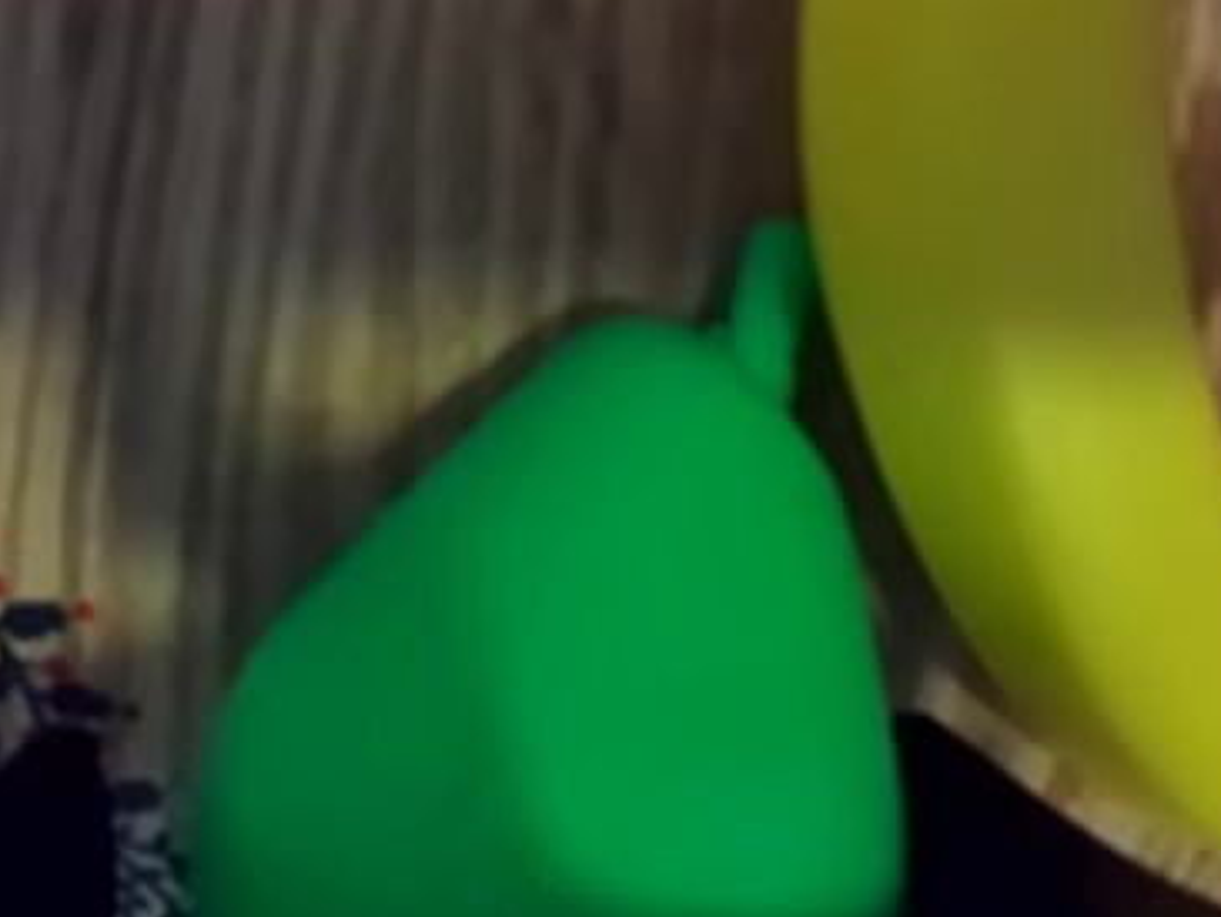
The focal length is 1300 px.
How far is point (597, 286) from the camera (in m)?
0.14
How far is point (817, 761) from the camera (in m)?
0.11
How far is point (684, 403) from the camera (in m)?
0.12
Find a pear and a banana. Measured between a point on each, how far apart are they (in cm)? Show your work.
Pear: at (567, 637), depth ≈ 10.5 cm
Banana: at (1021, 326), depth ≈ 10.2 cm
Difference across the image ≈ 4.7 cm
Depth difference = 10.5 - 10.2 = 0.3 cm
Distance = √(difference across the image² + depth difference²) = √(4.7² + 0.3²) = 4.7 cm
